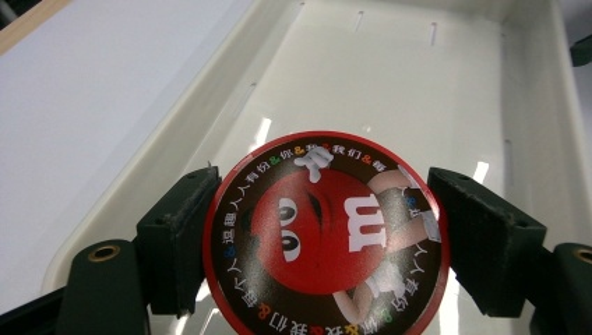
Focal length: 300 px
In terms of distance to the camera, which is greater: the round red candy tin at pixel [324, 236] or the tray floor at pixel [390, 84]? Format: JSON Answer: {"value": "tray floor"}
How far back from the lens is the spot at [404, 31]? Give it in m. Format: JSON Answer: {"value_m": 0.256}
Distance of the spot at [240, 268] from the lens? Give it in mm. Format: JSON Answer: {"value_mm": 73}
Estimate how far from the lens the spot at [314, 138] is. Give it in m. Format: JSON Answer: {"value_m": 0.087}
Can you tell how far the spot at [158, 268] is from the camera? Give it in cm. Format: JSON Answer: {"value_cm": 6.7}
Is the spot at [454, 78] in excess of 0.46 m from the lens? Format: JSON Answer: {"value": false}
